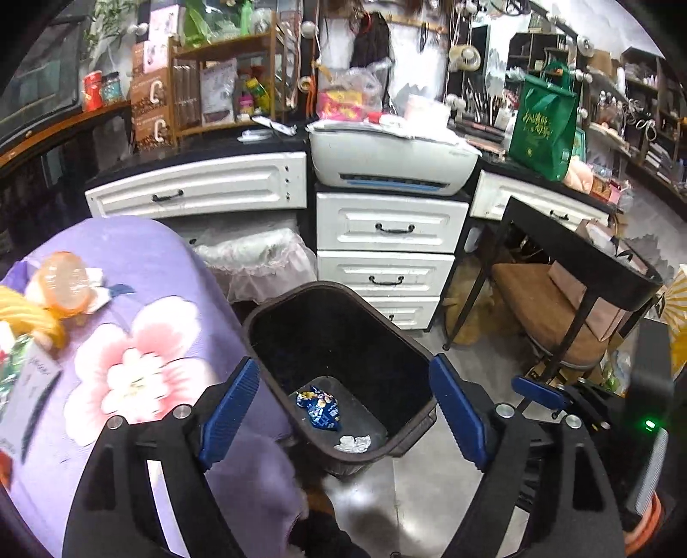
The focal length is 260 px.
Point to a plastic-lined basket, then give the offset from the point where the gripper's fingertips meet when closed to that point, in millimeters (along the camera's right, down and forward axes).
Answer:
[258,262], offset (-238, -107, 575)

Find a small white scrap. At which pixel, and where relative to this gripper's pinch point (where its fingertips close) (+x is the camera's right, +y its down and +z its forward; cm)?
[353, 443], offset (2.1, 30.0, 36.8)

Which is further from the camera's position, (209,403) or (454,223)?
(454,223)

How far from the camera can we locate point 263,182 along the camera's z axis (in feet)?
1.945

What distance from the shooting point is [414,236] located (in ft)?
2.390

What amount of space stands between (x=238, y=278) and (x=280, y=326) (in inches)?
13.05

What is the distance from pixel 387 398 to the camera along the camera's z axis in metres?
0.498

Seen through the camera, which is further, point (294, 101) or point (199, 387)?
point (294, 101)

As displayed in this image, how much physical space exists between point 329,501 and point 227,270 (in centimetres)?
72.4

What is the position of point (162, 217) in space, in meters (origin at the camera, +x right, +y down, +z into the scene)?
(-0.534, -0.209, 0.620)

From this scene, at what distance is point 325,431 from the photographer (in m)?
0.538

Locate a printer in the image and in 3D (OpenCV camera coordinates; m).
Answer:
(391,159), at (0.107, -0.292, 0.541)

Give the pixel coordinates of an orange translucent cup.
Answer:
(60,279)

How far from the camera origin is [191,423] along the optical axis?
0.067 meters

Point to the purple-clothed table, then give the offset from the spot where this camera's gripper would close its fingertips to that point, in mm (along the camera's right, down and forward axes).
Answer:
(142, 275), offset (-212, -49, 87)

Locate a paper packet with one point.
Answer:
(26,386)

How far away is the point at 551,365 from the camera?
1.607ft

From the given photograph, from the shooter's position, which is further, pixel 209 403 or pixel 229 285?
pixel 229 285

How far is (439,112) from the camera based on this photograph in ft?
1.585

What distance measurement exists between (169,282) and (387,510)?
80.4 cm

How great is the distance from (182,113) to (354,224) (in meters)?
0.758

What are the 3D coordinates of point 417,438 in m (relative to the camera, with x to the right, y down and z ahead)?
(0.091, 0.187, 0.282)

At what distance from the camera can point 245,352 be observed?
9.80 inches
